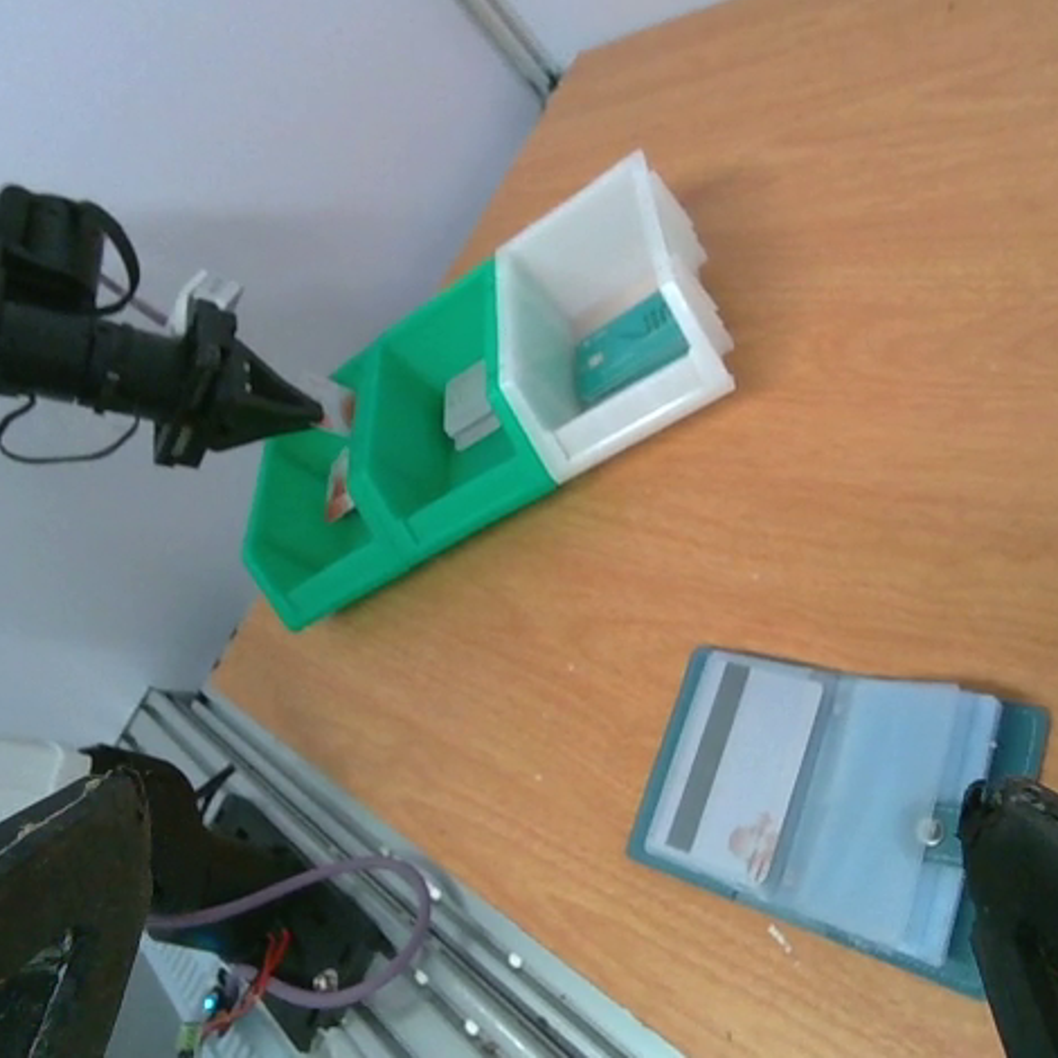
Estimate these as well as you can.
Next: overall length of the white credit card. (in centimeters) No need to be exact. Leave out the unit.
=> 9
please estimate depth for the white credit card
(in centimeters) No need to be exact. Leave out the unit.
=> 37
